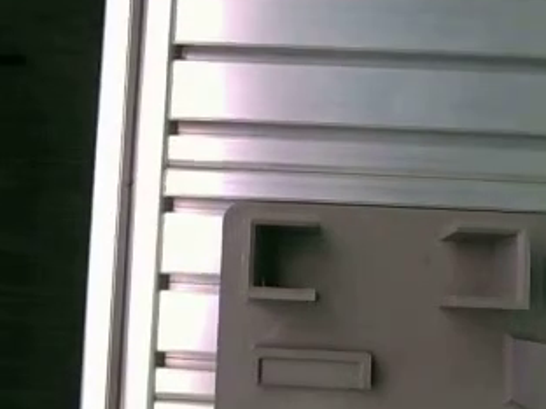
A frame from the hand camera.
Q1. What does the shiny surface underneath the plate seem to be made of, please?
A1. Metal, likely aluminium

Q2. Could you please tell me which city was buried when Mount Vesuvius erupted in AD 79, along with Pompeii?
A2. Herculaneum was also buried by the eruption of Mount Vesuvius in AD 79.

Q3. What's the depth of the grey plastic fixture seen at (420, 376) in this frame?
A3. The camera is 33.3cm from the grey plastic fixture seen at (420, 376).

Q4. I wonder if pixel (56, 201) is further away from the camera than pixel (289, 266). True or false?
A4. true

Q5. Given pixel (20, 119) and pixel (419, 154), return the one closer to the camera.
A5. Pixel (419, 154) sits closer.

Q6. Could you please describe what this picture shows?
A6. A flat grey plate with raised bracket-like walls and a raised rectangular frame rests on a shiny, grooved metal surface, with a dark area to the left.

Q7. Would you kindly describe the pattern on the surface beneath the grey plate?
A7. It has parallel grooves running across it.

